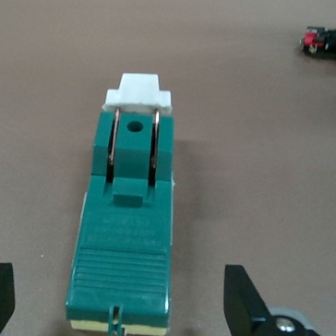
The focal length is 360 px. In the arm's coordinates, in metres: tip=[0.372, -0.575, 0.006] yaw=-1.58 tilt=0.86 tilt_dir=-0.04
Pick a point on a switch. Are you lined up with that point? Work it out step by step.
Switch: pixel (125, 239)
Where the gripper would land if lowered straight down: (118, 285)
Offset right in the image: about 0.002 m
Offset up in the image: about 0.015 m
Image right, in the arm's axes = (cos(yaw), sin(yaw)) = (cos(-1.58), sin(-1.58)) = (-0.009, -1.000)
Image up, in the arm's axes = (-sin(yaw), cos(yaw)) = (1.000, -0.009)
Move = offset right * image right + offset up * image up = 0.002 * (-0.009, -1.000) + 0.015 * (1.000, -0.009) = (0.015, -0.002) m
Target = tip + move = (0.372, -0.575) + (0.015, -0.002) = (0.387, -0.577) m
Distance to move = sqrt(0.015^2 + (-0.002)^2) = 0.015 m
Lined up (within 0.02 m)? 0.015 < 0.02, so yes
